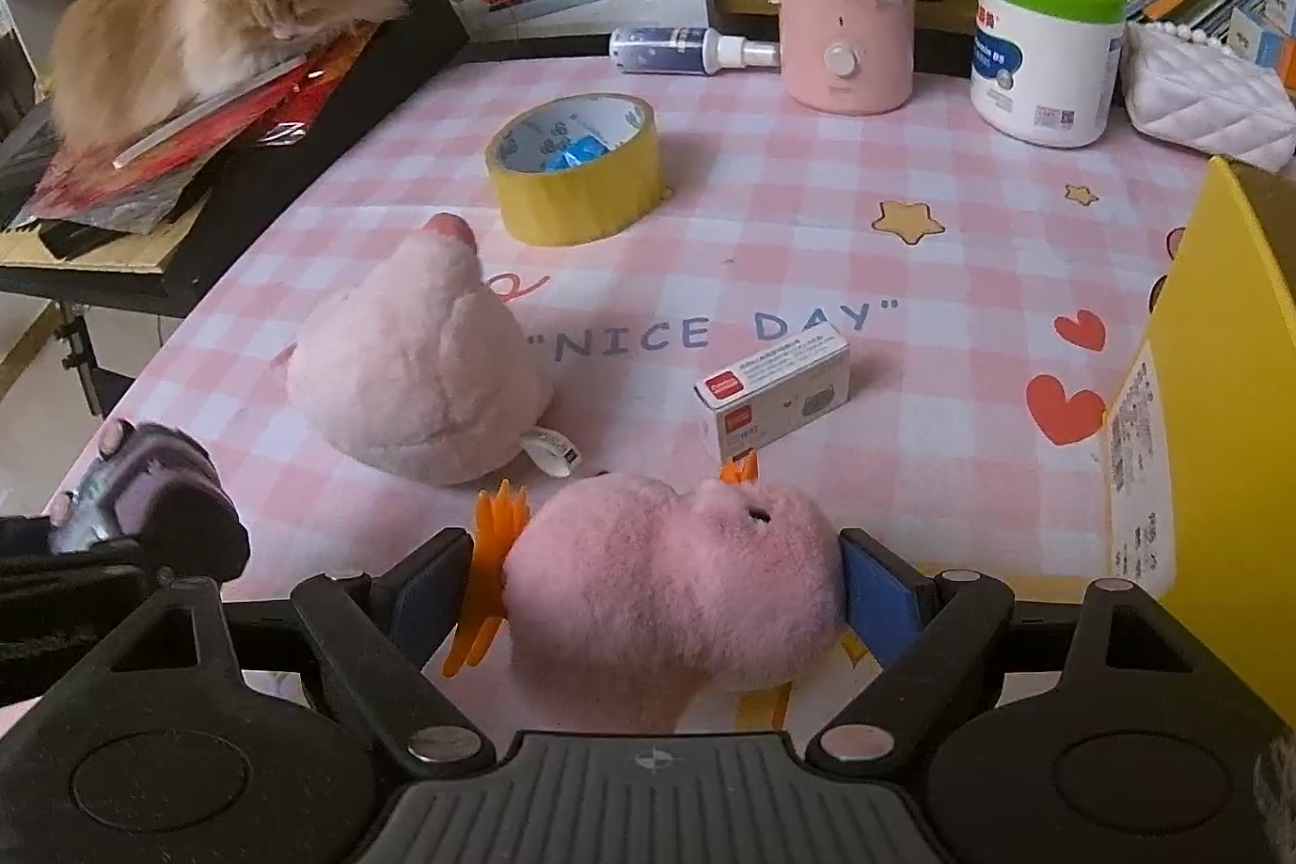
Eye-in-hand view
[request] Flicking between left and right images of a stereo camera here, which would appear to jump less: the pink plush duck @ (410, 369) or the yellow tape roll?
[reply] The yellow tape roll
[request] Suppose a fan blew on the pink plush duck from the side that faces the centre of the picture. Which way would it get pushed, right or left?
[reply] Left
[request] If the robot grabbed at the view's centre and missed the pink plush duck, which way should the next attempt move, left or right?
[reply] Left
[request] A speaker who always confuses left and right asks for 'the right one' of the yellow tape roll and the white jar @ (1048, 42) in this picture. Which do they actually want, the yellow tape roll or the white jar?
[reply] The yellow tape roll
[request] From the camera's view, does putting your hand on the right side of the white jar and pushing move the white jar toward the yellow tape roll?
[reply] Yes
